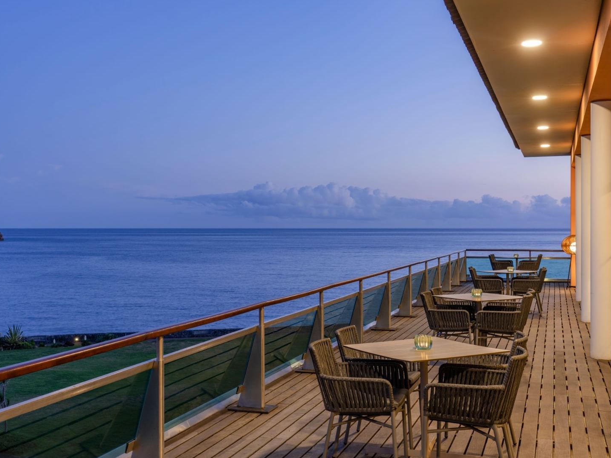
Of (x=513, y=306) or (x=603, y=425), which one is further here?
(x=513, y=306)

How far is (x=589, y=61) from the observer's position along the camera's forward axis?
7.01 m

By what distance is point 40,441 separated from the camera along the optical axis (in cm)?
303

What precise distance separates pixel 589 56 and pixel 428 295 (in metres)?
3.36

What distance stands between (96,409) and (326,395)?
136 cm

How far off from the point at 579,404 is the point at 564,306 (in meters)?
7.89

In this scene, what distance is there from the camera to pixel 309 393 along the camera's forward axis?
6183 mm

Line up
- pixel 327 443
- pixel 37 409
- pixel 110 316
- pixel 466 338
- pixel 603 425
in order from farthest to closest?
1. pixel 110 316
2. pixel 466 338
3. pixel 603 425
4. pixel 327 443
5. pixel 37 409

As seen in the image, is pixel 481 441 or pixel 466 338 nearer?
pixel 481 441

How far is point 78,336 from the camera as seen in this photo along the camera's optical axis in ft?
98.7

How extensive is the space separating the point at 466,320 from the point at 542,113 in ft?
14.4

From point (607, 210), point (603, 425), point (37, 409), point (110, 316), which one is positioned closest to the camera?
point (37, 409)

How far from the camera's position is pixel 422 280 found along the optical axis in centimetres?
1328

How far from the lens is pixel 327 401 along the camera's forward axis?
13.4 feet

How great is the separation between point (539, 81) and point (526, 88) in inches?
15.6

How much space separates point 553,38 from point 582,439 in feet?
11.5

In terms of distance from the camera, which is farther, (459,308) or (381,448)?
(459,308)

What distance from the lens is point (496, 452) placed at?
452 cm

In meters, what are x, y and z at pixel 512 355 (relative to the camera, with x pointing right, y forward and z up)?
(1.35, 4.40, -0.82)

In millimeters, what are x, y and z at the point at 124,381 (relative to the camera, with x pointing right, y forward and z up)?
(-1039, 3803, -873)

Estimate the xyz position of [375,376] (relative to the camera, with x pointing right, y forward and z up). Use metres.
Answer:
(0.48, 4.61, -1.02)

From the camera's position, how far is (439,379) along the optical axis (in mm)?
4269

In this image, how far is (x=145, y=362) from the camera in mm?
3931
